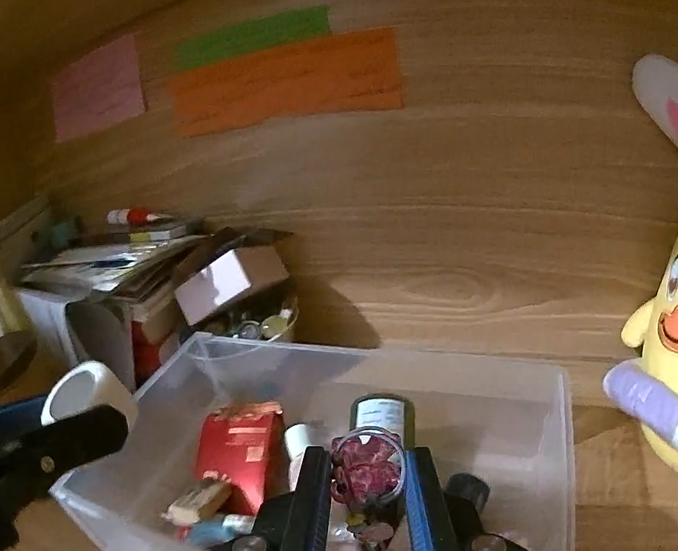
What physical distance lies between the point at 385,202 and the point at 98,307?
0.245 meters

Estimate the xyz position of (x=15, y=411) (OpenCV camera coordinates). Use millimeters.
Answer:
(-140, 51, 147)

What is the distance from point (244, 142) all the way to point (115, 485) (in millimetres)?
285

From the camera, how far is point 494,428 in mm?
263

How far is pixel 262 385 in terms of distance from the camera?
0.317 meters

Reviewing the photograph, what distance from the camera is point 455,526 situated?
79mm

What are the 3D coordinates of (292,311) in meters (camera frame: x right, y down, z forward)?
(-0.038, 0.029, 0.364)

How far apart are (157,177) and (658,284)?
462mm

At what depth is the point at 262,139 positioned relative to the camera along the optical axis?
36.4 cm

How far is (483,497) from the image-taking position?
213mm

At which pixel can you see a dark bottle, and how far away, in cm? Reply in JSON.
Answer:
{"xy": [382, 415], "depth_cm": 24.8}

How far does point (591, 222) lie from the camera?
0.299m

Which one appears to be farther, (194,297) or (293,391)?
(194,297)

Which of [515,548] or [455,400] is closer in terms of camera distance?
[515,548]

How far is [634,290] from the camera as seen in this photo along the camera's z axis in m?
0.305

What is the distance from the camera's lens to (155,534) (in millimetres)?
163

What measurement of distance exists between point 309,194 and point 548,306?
0.720ft

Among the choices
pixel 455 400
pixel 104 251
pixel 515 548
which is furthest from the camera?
pixel 104 251

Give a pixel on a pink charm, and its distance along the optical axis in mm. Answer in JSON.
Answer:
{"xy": [367, 462], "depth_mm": 123}
